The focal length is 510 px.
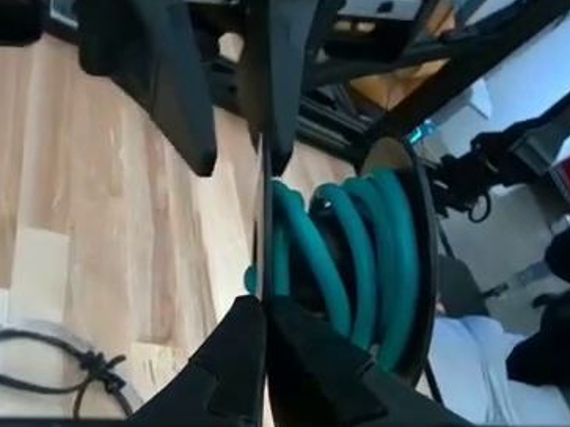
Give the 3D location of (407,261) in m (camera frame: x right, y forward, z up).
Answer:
(0.026, 0.116, -0.011)

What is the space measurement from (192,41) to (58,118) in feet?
1.06

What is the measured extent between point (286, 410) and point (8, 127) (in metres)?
0.38

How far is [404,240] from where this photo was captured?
0.383 ft

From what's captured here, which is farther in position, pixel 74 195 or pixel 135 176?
pixel 135 176

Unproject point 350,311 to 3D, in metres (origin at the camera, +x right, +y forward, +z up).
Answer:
(0.014, 0.118, -0.022)

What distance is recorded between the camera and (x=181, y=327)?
39.2 cm

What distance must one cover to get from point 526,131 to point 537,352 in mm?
326

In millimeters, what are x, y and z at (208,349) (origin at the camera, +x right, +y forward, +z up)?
(-12, 76, -21)

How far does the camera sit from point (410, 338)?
4.63 inches

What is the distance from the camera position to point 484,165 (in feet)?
2.83

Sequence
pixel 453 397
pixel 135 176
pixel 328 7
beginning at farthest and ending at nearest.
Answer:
pixel 453 397
pixel 135 176
pixel 328 7

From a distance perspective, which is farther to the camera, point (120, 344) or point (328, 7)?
point (120, 344)

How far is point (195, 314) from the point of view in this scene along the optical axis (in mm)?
409

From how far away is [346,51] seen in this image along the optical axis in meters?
0.23

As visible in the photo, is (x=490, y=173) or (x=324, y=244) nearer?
(x=324, y=244)

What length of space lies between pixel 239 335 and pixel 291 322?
1.1 centimetres

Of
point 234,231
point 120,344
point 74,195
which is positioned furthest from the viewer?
point 234,231

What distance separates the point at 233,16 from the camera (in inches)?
7.68

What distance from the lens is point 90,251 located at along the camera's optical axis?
1.212 feet

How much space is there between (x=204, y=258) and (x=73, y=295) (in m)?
0.14

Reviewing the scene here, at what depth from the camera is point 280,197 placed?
122 millimetres

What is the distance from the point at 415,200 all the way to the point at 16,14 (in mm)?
156
